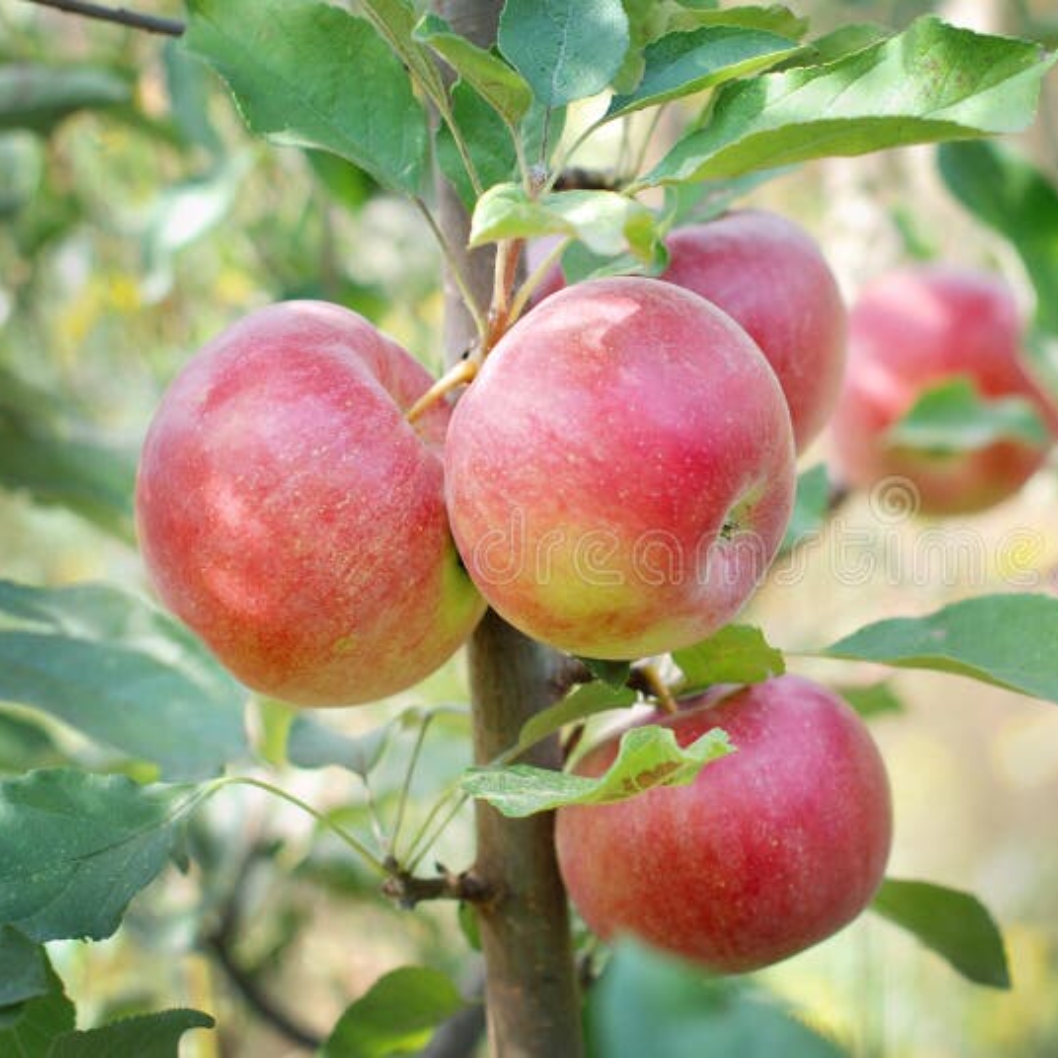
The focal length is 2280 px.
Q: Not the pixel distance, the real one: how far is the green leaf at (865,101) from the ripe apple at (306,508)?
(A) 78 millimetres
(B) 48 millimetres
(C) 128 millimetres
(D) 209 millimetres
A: C
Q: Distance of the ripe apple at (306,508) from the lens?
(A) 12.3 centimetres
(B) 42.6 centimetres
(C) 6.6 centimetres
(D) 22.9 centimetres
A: B
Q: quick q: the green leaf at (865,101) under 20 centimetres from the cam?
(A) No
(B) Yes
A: A
